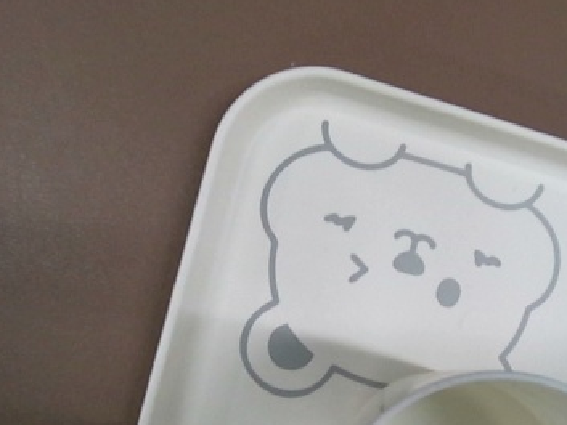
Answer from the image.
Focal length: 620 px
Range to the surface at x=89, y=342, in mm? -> ~203 mm
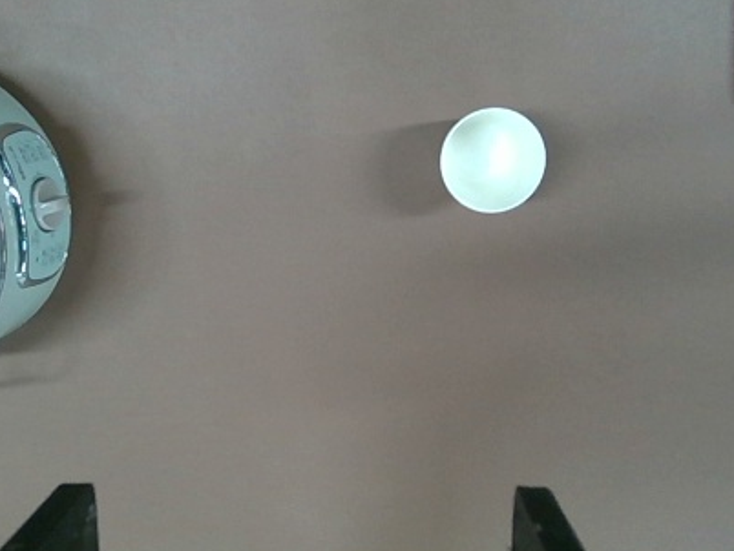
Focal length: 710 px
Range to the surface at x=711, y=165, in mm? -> ~607 mm
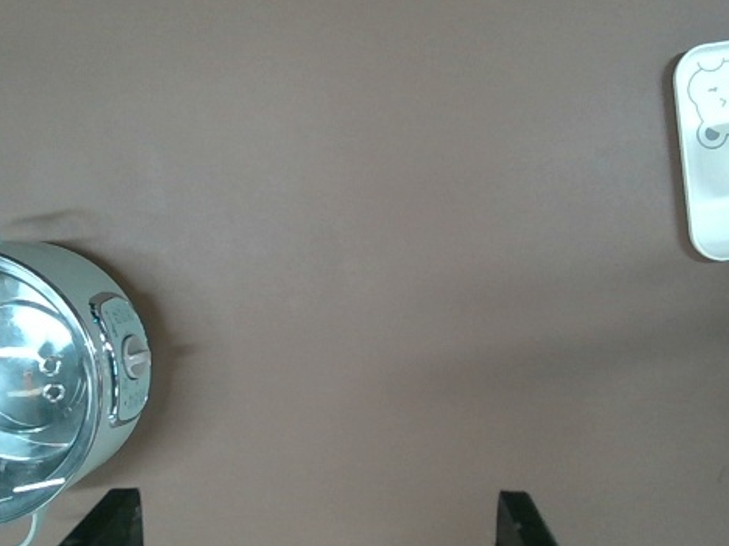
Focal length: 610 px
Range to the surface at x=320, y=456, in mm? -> ~637 mm
